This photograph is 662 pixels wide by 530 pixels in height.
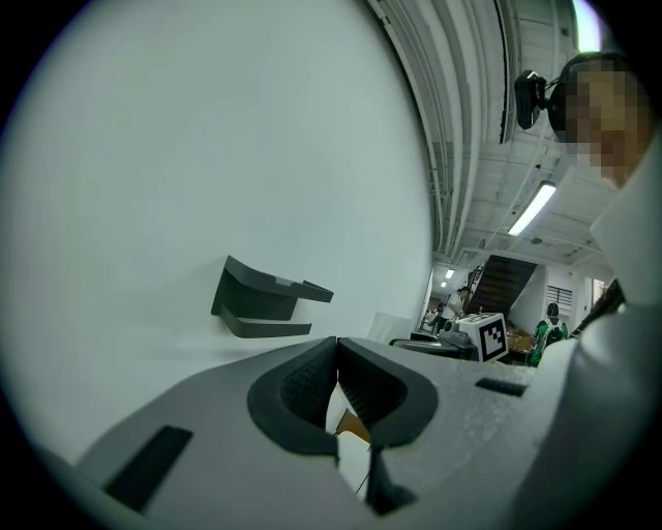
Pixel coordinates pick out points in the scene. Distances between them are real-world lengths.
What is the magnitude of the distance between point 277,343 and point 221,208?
11.26 inches

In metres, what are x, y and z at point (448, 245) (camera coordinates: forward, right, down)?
(2.831, 2.434, -0.381)

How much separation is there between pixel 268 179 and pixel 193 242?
15.8 cm

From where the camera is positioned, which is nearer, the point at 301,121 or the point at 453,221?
the point at 301,121

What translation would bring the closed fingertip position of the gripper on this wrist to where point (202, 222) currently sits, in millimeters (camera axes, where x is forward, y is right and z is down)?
(66, -188, -112)

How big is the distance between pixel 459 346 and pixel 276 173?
42.2cm

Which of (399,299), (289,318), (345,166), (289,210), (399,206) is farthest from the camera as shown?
(399,299)

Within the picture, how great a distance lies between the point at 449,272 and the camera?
4.684 meters

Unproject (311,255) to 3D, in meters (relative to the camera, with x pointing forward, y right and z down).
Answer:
(0.357, -0.047, -0.020)

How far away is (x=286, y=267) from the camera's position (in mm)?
306

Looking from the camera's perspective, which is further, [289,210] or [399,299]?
[399,299]

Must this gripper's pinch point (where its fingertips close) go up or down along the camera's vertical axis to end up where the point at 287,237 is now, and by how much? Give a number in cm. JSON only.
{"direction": "up", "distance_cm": 10.5}

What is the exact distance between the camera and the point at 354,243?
499 millimetres

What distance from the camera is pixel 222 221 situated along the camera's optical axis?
0.653ft

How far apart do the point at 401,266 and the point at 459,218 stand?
197.0 centimetres

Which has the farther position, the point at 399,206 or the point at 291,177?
the point at 399,206

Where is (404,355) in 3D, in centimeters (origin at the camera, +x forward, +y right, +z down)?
(7.5, 4.0, 5.1)

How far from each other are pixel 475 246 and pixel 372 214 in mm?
3881

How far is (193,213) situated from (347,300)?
471mm

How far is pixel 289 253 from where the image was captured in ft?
1.006

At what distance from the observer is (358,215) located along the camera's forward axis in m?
0.492

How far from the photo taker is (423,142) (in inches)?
48.96

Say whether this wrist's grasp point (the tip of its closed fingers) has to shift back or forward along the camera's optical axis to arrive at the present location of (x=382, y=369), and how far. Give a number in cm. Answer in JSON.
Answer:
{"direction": "back", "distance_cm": 4.2}

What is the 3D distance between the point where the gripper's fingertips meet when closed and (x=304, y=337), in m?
0.315

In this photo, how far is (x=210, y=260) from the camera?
19.4cm

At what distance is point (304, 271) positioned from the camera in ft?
1.141

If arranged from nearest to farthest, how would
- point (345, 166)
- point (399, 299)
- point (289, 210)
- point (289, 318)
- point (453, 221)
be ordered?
point (289, 210) → point (289, 318) → point (345, 166) → point (399, 299) → point (453, 221)
